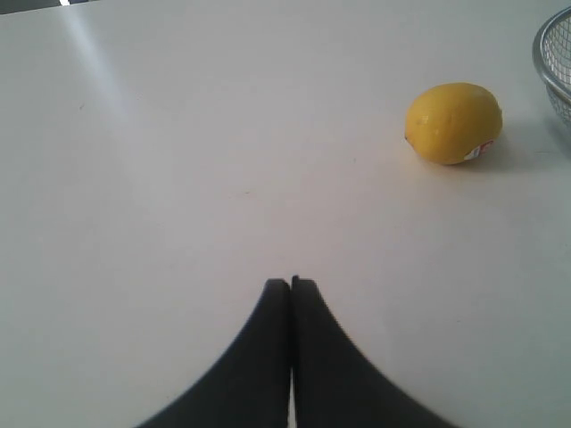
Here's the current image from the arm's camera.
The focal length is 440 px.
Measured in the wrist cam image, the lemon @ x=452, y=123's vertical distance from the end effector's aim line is 15 millimeters up.
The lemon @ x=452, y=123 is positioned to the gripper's right.
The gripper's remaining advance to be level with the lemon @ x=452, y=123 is 179 millimeters.
